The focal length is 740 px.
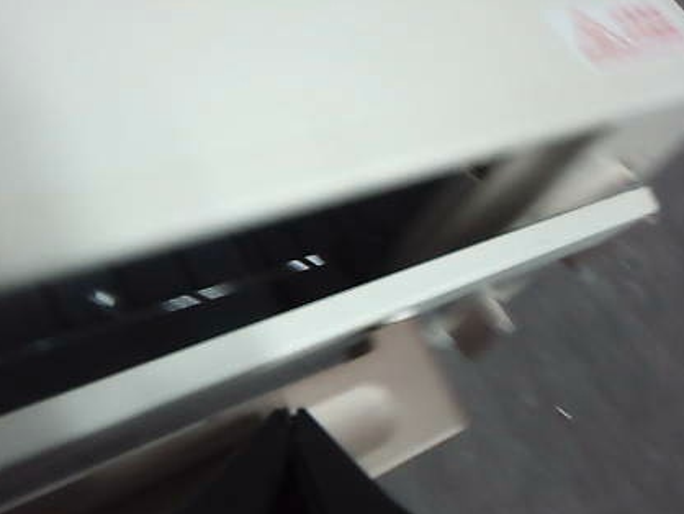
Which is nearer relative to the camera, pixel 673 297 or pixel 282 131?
pixel 282 131

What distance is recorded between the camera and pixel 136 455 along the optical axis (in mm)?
167

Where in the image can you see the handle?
(365, 410)

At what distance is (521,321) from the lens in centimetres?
42.5

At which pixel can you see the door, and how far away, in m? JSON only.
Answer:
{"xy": [246, 359], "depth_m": 0.141}

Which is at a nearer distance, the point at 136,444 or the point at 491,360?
the point at 136,444

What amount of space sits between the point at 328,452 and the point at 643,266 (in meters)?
0.425

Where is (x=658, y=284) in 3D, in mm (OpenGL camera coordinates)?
(198, -17, -483)

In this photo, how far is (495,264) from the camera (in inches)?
7.93

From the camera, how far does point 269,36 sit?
16.1 centimetres

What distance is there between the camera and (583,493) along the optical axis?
377 mm

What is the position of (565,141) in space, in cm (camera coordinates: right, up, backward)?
(5.9, 3.0, -20.3)

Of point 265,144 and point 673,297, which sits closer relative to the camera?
point 265,144

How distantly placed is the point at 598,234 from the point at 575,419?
19.9 cm

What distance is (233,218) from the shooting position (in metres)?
0.135

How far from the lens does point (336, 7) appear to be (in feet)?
0.573

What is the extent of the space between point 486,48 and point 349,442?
0.108 m

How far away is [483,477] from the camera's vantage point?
361 mm

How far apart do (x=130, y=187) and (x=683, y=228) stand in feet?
1.568
